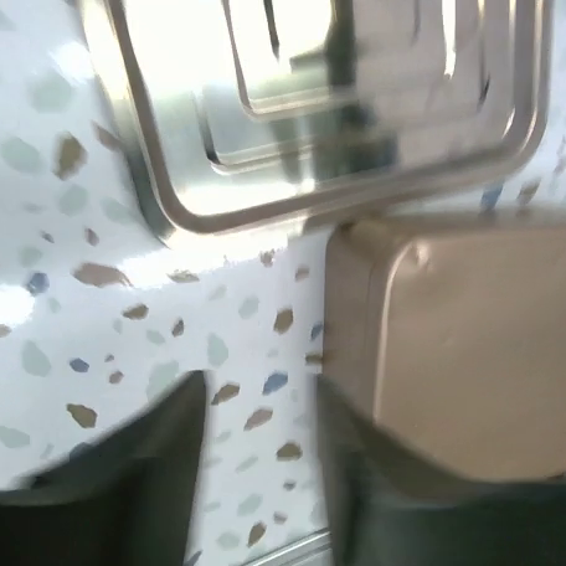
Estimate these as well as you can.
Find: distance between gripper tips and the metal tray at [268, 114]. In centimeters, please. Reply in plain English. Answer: The Euclidean distance from the gripper fingertips to the metal tray at [268, 114] is 16cm.
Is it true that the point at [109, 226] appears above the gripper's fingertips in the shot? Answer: Yes.
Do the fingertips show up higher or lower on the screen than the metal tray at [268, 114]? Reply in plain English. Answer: In the picture, the fingertips appear lower than the metal tray at [268, 114].
